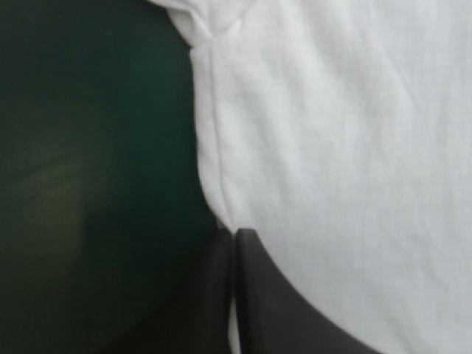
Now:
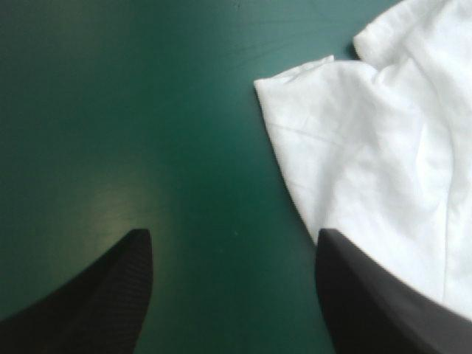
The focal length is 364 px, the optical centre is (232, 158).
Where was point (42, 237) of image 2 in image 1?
out of view
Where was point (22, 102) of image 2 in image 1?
out of view
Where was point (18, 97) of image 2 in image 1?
out of view
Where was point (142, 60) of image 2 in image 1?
out of view
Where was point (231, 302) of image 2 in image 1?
out of view
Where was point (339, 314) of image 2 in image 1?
on the gripper
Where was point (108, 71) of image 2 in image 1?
out of view
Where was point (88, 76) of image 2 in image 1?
out of view
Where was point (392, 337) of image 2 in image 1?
on the gripper
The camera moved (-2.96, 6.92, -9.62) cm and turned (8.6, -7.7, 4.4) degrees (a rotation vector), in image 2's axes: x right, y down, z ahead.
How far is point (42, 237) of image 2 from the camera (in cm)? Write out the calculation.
Same point in image 1: out of view, so can't triangulate
Depth by eye ≈ 22.7 cm
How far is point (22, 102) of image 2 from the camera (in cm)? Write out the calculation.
Same point in image 1: out of view, so can't triangulate
Depth by eye ≈ 22.8 cm
